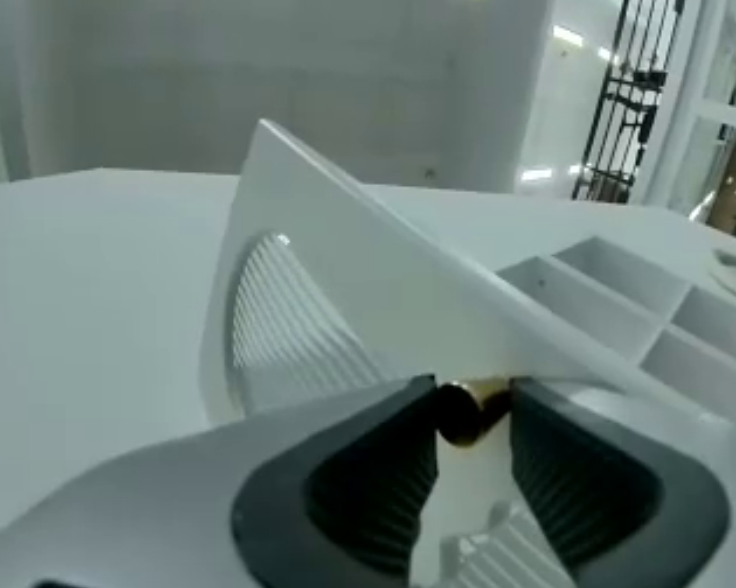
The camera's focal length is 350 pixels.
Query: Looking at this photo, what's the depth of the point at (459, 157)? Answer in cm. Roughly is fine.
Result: 547 centimetres
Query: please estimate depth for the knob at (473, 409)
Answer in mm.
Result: 110 millimetres
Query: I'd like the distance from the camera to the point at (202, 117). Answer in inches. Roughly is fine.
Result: 155 inches
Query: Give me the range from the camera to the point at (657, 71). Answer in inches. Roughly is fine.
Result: 116 inches
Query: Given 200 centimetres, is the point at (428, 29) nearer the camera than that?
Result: Nope
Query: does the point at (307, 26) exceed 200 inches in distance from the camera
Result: Nope
